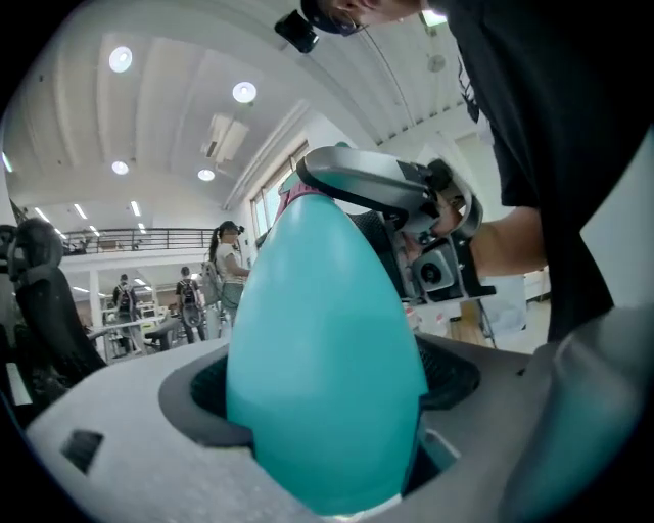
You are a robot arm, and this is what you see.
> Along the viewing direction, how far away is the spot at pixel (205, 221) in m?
4.38m
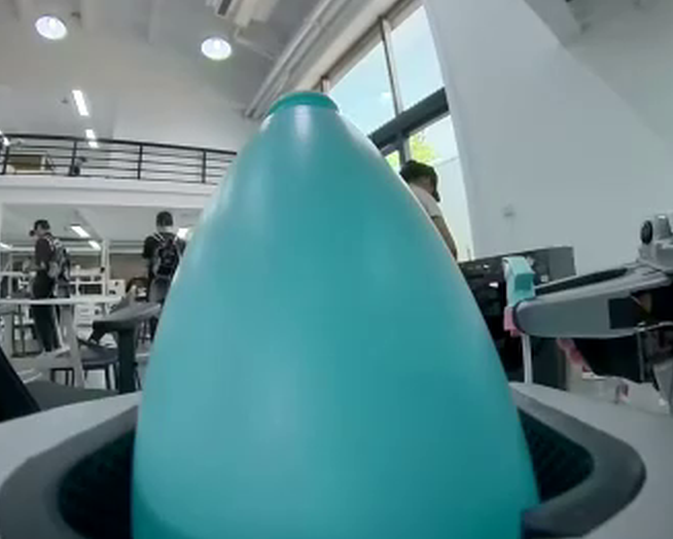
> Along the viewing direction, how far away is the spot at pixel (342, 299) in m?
0.07m
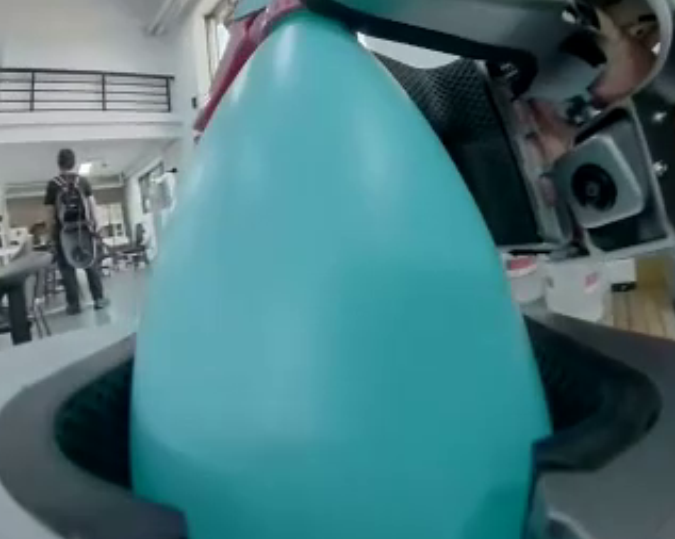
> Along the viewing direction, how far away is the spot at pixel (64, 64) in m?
3.27m
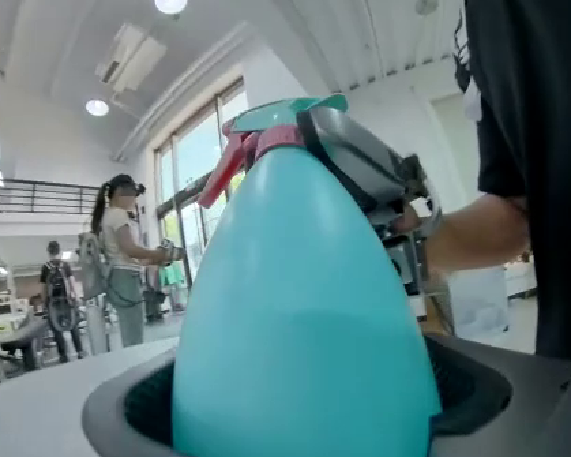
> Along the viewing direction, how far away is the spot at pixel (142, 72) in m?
3.21m
